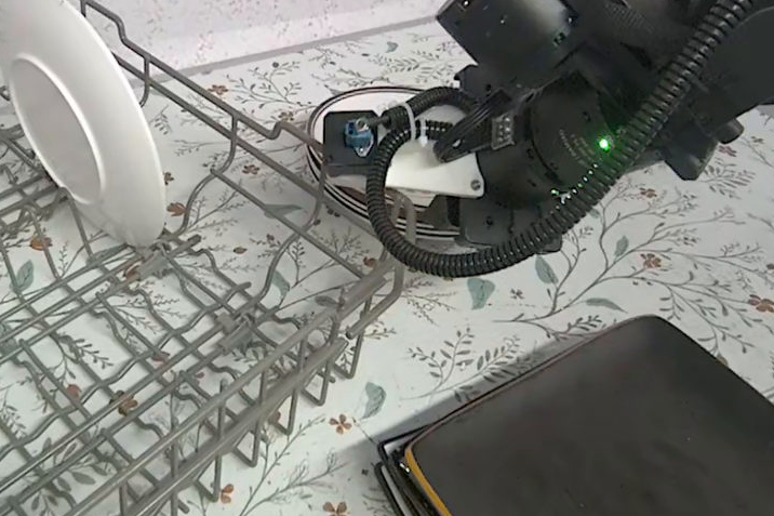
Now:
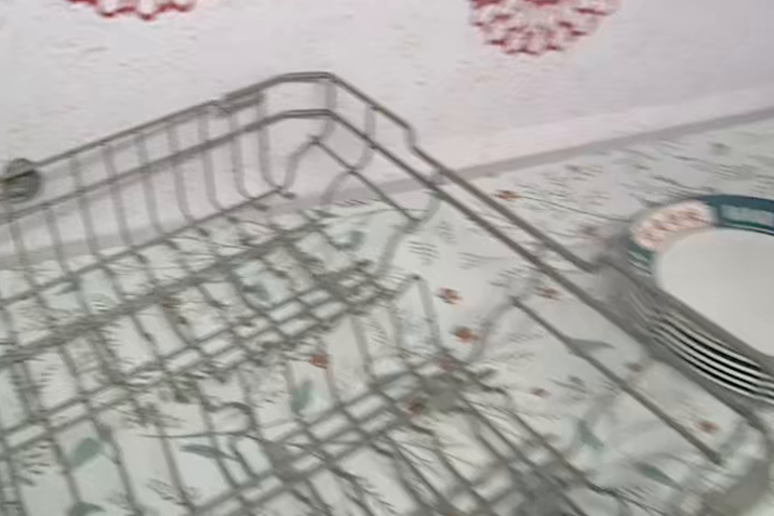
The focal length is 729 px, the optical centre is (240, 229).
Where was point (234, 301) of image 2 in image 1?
out of view
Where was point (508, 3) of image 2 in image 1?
out of view
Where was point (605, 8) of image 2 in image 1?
out of view
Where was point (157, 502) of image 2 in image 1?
out of view
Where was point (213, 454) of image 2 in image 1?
out of view
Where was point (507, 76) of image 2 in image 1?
out of view
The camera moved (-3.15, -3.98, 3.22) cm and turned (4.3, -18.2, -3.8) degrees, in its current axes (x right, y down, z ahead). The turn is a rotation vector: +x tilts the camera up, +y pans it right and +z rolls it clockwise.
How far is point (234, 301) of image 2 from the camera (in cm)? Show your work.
Match in image 1: out of view, so can't triangulate
Depth ≈ 56.8 cm
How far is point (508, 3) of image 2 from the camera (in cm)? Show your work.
Match in image 1: out of view, so can't triangulate
Depth ≈ 65.9 cm
